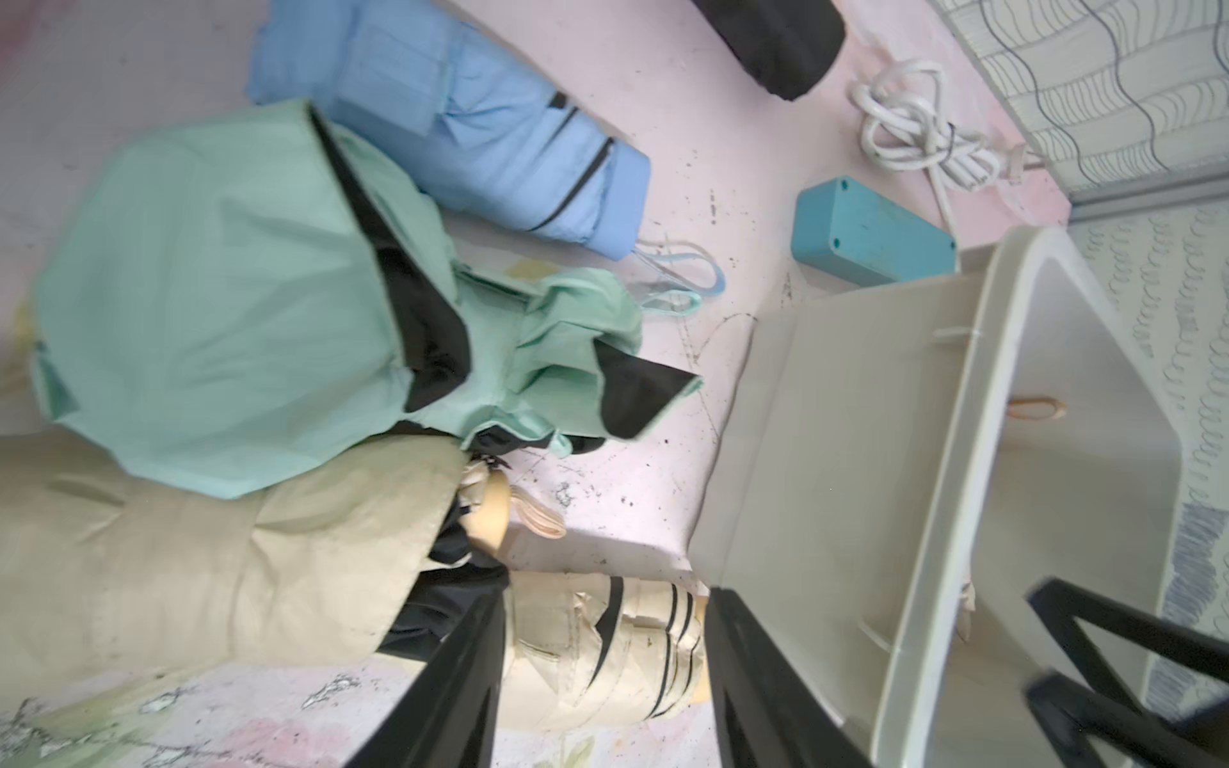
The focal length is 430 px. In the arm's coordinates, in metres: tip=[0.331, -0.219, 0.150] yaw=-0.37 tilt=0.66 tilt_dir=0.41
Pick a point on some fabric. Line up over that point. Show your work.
Fabric: pixel (399, 70)
Spot straight below the gripper: (496, 502)
Gap right in the picture ≈ -0.035 m
Gap up in the picture ≈ 0.147 m
Picture right, in the arm's axes = (cos(yaw), sin(yaw)) = (cos(-0.37), sin(-0.37)) = (0.932, -0.362)
Picture up, in the arm's axes = (-sin(yaw), cos(yaw)) = (0.362, 0.932)
Move = gap right × picture right + gap up × picture up = -0.035 × (0.932, -0.362) + 0.147 × (0.362, 0.932) = (0.021, 0.150) m
Target = tip + move = (0.331, -0.219) + (0.021, 0.150) = (0.352, -0.069) m
Distance to move = √(0.021² + 0.150²) = 0.151 m
Lined up already (within 0.02 m)? 0.151 ≥ 0.02, so no
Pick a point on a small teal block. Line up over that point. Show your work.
Small teal block: pixel (859, 238)
Spot straight below the gripper: (496, 502)
Gap right in the picture ≈ 0.248 m
Gap up in the picture ≈ 0.132 m
Picture right, in the arm's axes = (cos(yaw), sin(yaw)) = (cos(-0.37), sin(-0.37)) = (0.932, -0.362)
Picture up, in the arm's axes = (-sin(yaw), cos(yaw)) = (0.362, 0.932)
Move = gap right × picture right + gap up × picture up = 0.248 × (0.932, -0.362) + 0.132 × (0.362, 0.932) = (0.279, 0.033) m
Target = tip + move = (0.331, -0.219) + (0.279, 0.033) = (0.610, -0.186) m
Distance to move = √(0.279² + 0.033²) = 0.281 m
Lined up already (within 0.02 m)? 0.281 ≥ 0.02, so no
